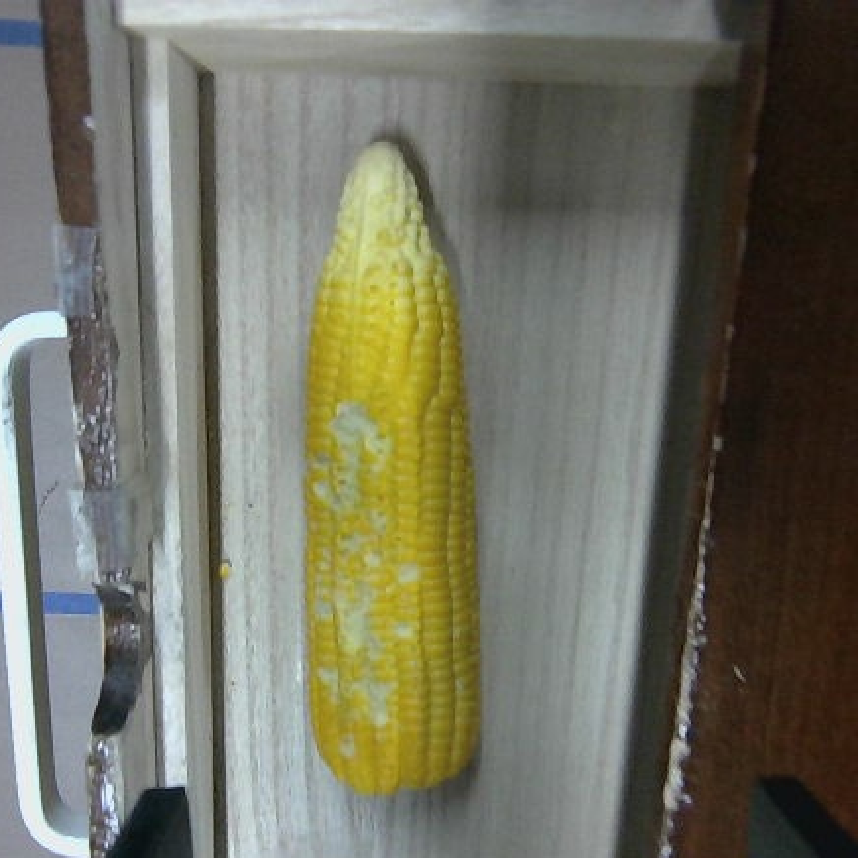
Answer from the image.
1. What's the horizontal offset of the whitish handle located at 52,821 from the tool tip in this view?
Probably 11.8 centimetres left.
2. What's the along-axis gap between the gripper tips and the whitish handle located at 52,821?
Looks like 11.3 centimetres.
